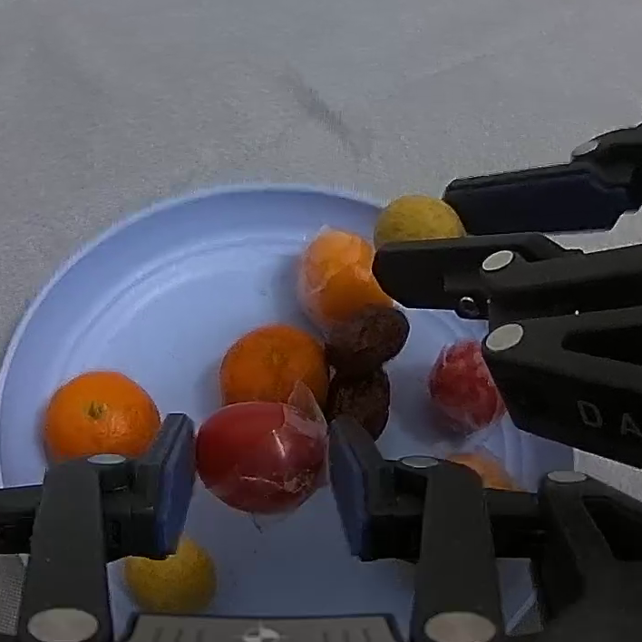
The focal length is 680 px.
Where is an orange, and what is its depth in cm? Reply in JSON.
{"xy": [101, 414], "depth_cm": 20.3}
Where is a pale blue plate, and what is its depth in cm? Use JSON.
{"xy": [105, 278], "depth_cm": 25.2}
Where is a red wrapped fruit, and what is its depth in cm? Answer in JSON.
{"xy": [259, 455], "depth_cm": 14.2}
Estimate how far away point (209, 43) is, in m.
0.376
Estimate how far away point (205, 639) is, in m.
0.059
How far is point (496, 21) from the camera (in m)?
0.422
